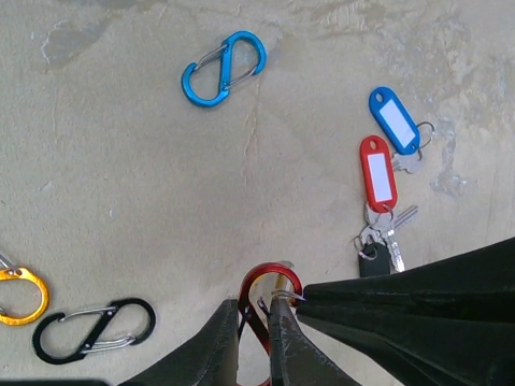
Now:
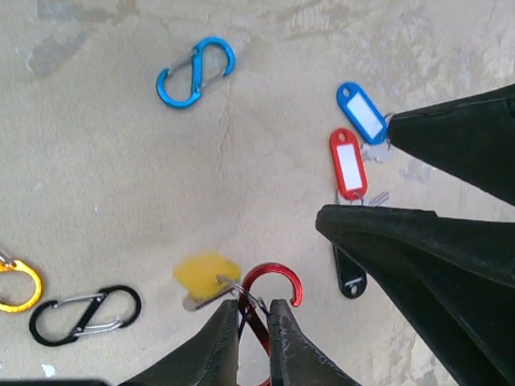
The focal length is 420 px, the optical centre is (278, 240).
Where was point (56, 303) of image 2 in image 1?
[63, 316]
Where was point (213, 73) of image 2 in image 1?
[242, 71]
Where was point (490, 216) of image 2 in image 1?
out of view
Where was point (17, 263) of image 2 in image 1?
[22, 271]
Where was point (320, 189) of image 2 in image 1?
[349, 200]
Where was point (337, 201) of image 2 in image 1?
[365, 213]
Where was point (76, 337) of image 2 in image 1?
[84, 354]
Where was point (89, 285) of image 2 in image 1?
[100, 297]
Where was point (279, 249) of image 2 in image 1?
[303, 263]
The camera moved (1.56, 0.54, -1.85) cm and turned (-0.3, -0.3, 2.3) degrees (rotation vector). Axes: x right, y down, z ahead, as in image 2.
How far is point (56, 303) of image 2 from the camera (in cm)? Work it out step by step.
Same point in image 1: (63, 316)
Lens distortion: small
With the camera's turn undone = (63, 316) rotated by (0.3, 0.3, -2.3) degrees = (69, 322)
Parallax in y = 322 - 303 = 19 px
Pixels from centre = 322 - 240 = 82 px
Depth = (focal length × move down - pixels from centre × move ahead) / parallax = (420 × 0.54 - 82 × (-1.85)) / 19 = (226.8 - (-151.7)) / 19 = 378.5 / 19 = 19.9 cm
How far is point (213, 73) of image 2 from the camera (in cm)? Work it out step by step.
Same point in image 1: (242, 71)
Lens distortion: small
With the camera's turn undone = (242, 71) rotated by (0.3, 0.3, -2.3) degrees = (237, 70)
Parallax in x = 237 - 213 = 24 px
Pixels from centre = 237 - 278 = -41 px
Depth = (focal length × move right - pixels from centre × move ahead) / parallax = (420 × 1.56 - (-41) × (-1.85)) / 24 = (655.2 - 75.85) / 24 = 579.35 / 24 = 24.1 cm
